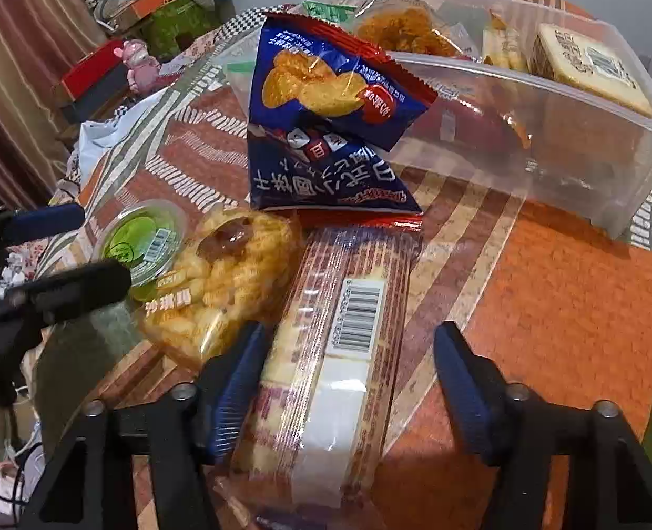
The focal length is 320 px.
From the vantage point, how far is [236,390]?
83mm

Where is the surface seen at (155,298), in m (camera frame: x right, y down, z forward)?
(-0.069, 0.014, 0.118)

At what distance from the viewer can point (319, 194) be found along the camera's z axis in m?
0.135

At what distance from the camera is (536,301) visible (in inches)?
4.61

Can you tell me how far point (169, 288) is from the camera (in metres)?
0.121

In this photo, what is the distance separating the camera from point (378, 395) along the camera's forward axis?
0.095 meters

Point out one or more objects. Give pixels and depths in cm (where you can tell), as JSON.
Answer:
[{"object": "clear plastic bin", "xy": [636, 174]}, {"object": "long biscuit pack", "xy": [336, 363], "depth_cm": 10.0}]

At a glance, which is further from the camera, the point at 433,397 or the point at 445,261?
the point at 445,261

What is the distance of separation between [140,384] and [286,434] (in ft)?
0.290

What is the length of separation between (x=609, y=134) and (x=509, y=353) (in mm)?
101

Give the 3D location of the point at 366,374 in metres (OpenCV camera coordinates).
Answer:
(0.012, 0.034, 0.097)

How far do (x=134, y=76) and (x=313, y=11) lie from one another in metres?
0.936

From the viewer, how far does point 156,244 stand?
0.142 meters

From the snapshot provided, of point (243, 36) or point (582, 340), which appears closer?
point (582, 340)

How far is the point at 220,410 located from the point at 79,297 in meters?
0.066

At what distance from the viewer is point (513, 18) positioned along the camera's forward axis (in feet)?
0.532

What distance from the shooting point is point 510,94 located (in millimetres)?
103

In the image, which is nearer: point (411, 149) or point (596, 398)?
point (596, 398)
